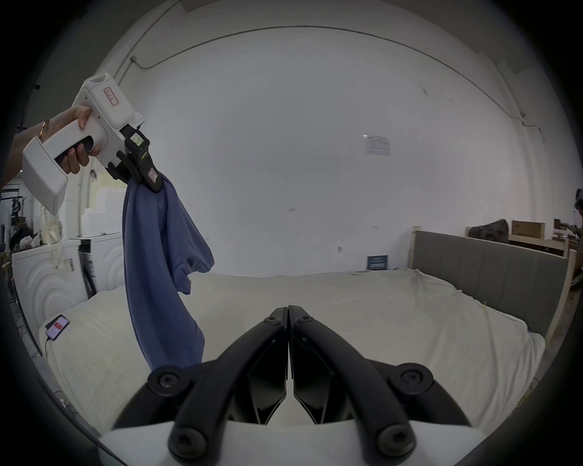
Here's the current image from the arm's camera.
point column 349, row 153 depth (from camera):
1.124 metres.
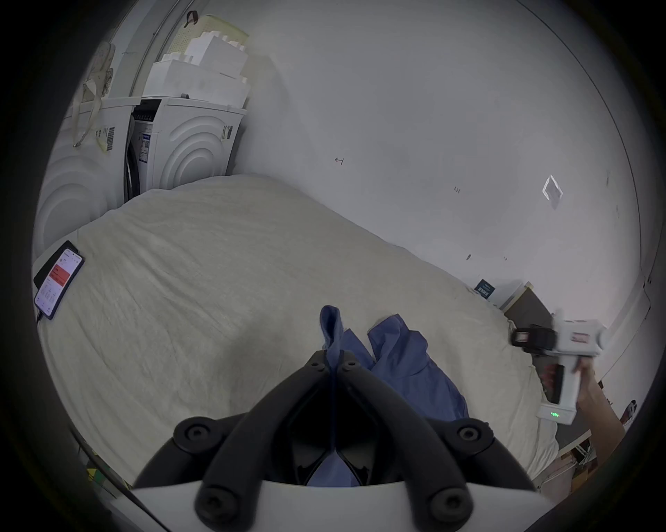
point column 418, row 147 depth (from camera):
0.836 metres.
